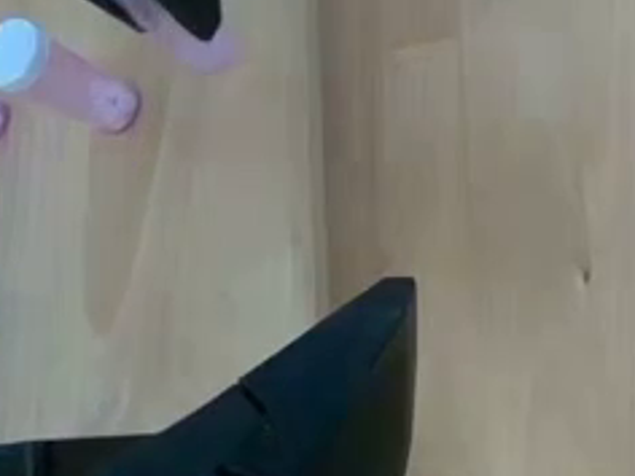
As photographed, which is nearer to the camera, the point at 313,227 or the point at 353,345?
the point at 353,345

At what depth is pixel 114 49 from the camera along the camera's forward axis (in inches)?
15.73

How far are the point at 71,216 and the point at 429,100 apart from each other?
0.158 metres

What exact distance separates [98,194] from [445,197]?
0.474 ft

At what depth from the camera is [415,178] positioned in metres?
0.371

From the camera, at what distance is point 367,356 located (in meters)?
0.083

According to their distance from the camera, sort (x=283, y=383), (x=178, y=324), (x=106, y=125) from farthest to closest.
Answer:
(x=106, y=125) → (x=178, y=324) → (x=283, y=383)

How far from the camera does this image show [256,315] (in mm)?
339

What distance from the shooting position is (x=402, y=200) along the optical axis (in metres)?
0.372

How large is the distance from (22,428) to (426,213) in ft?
0.592

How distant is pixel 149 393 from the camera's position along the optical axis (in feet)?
1.157

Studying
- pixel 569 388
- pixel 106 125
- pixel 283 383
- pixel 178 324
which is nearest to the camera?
pixel 283 383

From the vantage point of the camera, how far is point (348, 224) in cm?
38.0

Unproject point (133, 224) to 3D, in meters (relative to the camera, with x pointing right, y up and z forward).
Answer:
(-0.072, 0.006, 0.374)

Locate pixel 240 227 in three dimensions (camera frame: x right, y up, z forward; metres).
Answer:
(-0.028, 0.005, 0.351)

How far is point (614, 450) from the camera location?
0.312 m

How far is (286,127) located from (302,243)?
4.8cm

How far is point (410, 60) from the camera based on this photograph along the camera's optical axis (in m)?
0.385

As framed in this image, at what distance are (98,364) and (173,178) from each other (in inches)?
3.07

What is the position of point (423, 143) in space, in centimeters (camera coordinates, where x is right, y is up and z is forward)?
(4.6, 4.1, 37.3)

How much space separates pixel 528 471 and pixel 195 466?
28.3cm

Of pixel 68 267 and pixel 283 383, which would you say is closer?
pixel 283 383

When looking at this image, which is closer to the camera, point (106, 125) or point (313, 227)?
point (313, 227)
